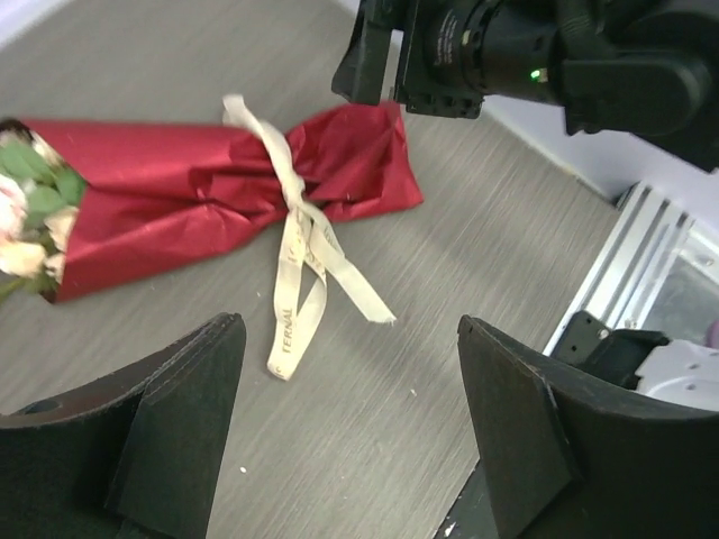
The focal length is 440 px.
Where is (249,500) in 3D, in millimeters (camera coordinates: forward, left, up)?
(417, 105, -218)

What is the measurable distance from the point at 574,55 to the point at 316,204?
0.305 m

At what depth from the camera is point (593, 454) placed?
0.217 ft

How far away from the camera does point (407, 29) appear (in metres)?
0.283

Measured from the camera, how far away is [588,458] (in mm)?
68

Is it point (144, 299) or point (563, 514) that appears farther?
point (144, 299)

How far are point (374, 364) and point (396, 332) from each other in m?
0.042

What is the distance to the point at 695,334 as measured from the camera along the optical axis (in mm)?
542

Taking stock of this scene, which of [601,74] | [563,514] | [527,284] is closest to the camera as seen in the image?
[563,514]

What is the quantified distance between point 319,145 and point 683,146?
363mm

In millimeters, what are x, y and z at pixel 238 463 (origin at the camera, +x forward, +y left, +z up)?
(424, 118, -185)

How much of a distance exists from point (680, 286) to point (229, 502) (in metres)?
0.585

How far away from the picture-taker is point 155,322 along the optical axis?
445 mm

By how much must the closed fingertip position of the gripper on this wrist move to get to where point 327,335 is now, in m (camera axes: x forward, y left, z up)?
(0.321, 0.032, -0.049)

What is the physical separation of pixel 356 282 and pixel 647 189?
1.391ft

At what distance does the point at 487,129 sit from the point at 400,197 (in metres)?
0.174

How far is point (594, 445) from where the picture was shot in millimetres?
66

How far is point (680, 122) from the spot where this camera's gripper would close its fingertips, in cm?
15.0

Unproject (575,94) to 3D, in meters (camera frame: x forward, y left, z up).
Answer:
(0.196, -0.097, 0.080)

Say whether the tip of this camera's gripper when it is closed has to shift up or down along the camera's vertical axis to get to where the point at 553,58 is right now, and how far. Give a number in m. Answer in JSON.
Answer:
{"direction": "up", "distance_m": 0.120}

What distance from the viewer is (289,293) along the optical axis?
458 mm

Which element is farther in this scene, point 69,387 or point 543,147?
point 543,147

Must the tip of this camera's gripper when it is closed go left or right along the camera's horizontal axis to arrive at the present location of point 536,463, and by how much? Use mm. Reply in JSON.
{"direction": "right", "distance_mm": 38}

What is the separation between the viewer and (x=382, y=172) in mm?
494

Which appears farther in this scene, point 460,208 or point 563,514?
point 460,208

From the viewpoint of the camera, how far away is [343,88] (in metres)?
0.352

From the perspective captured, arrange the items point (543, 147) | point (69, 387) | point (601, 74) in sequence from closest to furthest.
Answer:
1. point (601, 74)
2. point (69, 387)
3. point (543, 147)
